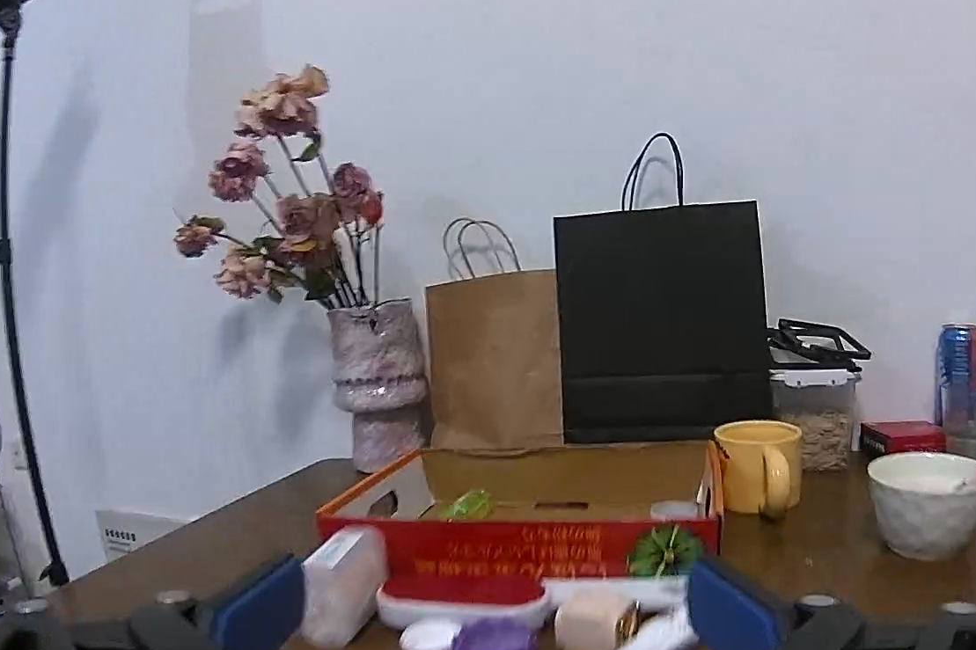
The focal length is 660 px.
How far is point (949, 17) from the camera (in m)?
0.627
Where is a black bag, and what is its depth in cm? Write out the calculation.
Pixel: (663, 317)
Endpoints: (556, 298), (765, 287)
Size in pixels = sqrt((765 - 556)^2 + (298 - 287)^2) = 209 px
Actual size ≈ 25.3 cm
Distance = focal length * actual size / size in pixels = 660 * 25.3 / 209 = 79.9 cm
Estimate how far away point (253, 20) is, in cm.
99.0
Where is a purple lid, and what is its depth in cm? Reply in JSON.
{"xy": [493, 646], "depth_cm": 40.1}
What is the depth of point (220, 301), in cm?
112.1
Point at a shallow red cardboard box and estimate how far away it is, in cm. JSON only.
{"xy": [524, 548], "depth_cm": 49.0}
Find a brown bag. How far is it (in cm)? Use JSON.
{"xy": [493, 358], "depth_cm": 88.4}
